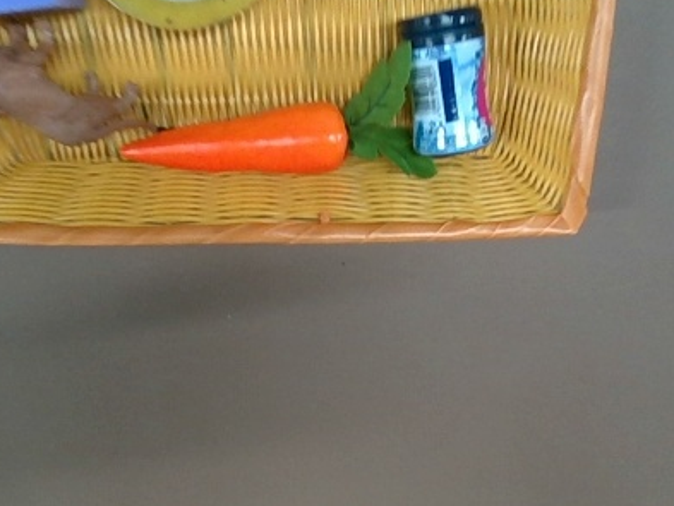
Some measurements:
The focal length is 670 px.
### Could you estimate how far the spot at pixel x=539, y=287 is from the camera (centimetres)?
47.2 centimetres.

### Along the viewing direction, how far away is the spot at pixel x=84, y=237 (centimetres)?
38.9 centimetres.

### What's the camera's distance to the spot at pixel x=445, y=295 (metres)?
0.474 metres.

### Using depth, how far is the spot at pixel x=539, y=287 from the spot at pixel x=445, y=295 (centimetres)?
6.8 centimetres.

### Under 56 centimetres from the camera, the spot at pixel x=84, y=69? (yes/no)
Yes.

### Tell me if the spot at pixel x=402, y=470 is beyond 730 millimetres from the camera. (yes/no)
No.

